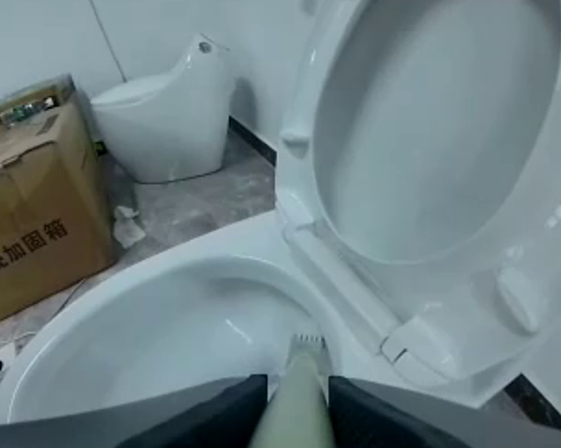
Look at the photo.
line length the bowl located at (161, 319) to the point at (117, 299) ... 78 mm
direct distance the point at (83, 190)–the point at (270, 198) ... 712 mm
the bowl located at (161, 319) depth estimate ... 388 mm
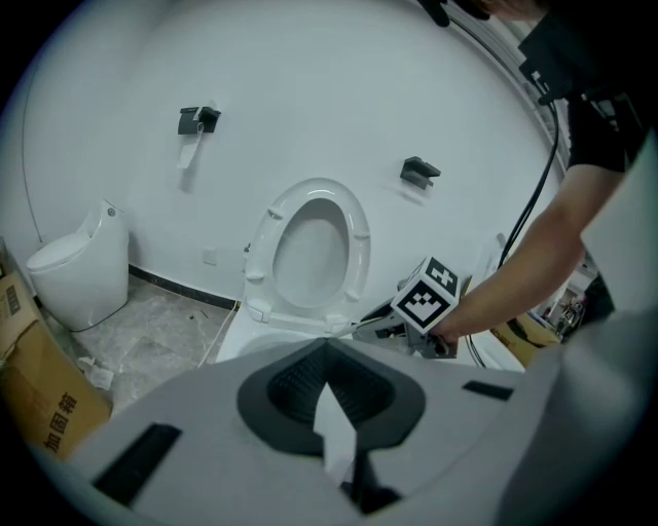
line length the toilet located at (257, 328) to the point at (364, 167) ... 804 mm
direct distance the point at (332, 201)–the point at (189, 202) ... 810 mm
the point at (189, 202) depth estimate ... 645 mm
